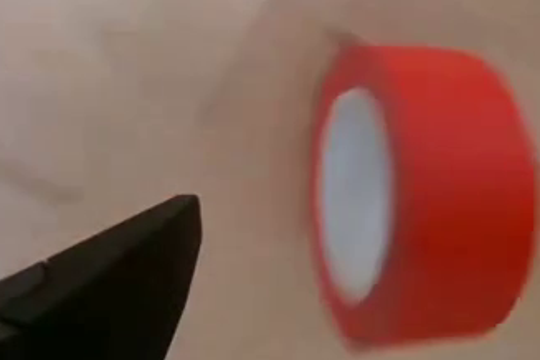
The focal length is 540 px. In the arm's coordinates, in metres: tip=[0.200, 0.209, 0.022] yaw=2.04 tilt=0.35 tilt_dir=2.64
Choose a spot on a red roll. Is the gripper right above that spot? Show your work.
Red roll: at (423, 159)
Spot straight below the gripper: (397, 223)
Offset right in the picture ≈ -0.004 m
Offset up in the picture ≈ 0.018 m
Picture right, in the arm's axes = (cos(yaw), sin(yaw)) = (cos(2.04), sin(2.04)) = (-0.452, 0.892)
Picture up, in the arm's axes = (-sin(yaw), cos(yaw)) = (-0.892, -0.452)
Move = offset right × picture right + offset up × picture up = -0.004 × (-0.452, 0.892) + 0.018 × (-0.892, -0.452) = (-0.014, -0.012) m
Target = tip + move = (0.200, 0.209) + (-0.014, -0.012) = (0.186, 0.197) m
Distance to move = √((-0.014)² + (-0.012)²) = 0.018 m
Lined up (within 0.02 m)? 0.018 < 0.02, so yes
